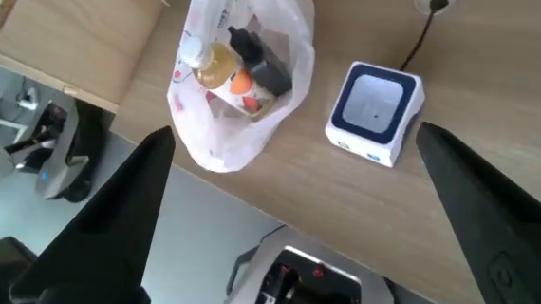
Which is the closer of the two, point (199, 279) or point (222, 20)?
point (222, 20)

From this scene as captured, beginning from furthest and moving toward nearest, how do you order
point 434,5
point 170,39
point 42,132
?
point 42,132 → point 170,39 → point 434,5

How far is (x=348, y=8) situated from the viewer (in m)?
0.52

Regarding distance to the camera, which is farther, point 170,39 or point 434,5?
point 170,39

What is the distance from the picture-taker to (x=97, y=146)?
1.77m

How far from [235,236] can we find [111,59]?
0.90 meters

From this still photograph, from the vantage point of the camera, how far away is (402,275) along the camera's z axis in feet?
1.24

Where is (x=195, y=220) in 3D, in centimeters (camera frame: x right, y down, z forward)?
(-35.5, 32.9, 147.6)

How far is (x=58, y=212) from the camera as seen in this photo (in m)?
1.87

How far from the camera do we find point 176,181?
5.225ft

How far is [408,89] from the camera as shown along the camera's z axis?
36.9 cm

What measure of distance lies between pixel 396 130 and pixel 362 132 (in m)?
0.04

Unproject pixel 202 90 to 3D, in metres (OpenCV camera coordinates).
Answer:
(-0.111, -0.101, 0.507)

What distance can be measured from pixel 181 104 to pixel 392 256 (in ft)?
1.20

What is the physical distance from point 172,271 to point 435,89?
140.2 cm

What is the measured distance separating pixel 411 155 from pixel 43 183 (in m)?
1.85

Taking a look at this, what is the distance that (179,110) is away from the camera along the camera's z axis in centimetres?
47.4

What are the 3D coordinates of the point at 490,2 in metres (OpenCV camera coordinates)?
(0.297, -0.202, 0.414)

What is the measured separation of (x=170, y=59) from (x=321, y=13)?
35.7cm

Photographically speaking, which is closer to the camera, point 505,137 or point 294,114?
point 505,137

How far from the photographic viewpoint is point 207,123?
51.3 cm

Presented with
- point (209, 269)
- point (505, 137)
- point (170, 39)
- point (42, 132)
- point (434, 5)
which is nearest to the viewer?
point (505, 137)

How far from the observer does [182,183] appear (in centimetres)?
157.8
